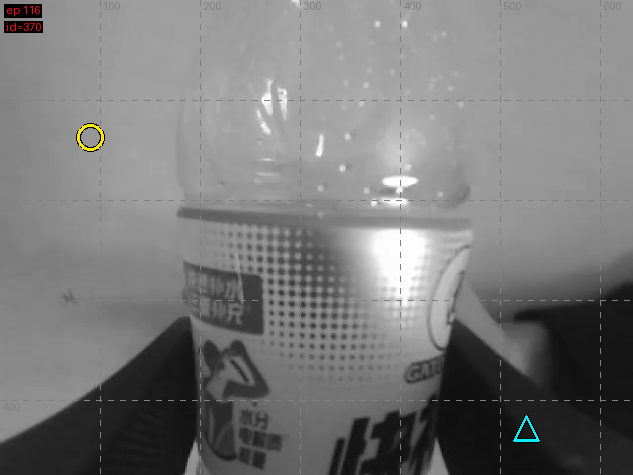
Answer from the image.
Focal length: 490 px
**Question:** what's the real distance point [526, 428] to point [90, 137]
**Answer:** 286 millimeters.

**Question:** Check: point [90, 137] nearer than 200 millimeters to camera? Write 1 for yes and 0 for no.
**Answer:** 0

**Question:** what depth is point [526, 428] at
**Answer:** 73 millimeters.

